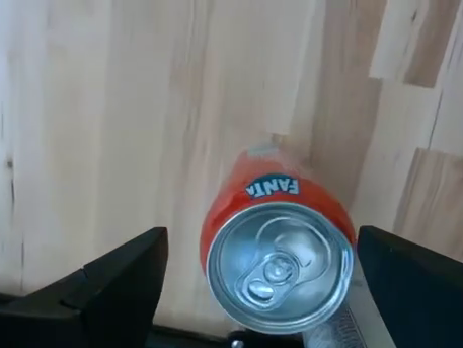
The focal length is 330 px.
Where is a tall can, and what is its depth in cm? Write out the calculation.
Pixel: (278, 234)
Edge pixels: (238, 321), (316, 183)
Size in pixels = sqrt((316 - 238)**2 + (321 - 183)**2) = 159 px
True size ~ 6.1 cm
Distance = focal length * true size / size in pixels = 330 * 6.1 / 159 = 12.7 cm
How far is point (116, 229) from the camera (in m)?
0.258
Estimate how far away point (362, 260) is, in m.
0.104
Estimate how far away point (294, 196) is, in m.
0.118
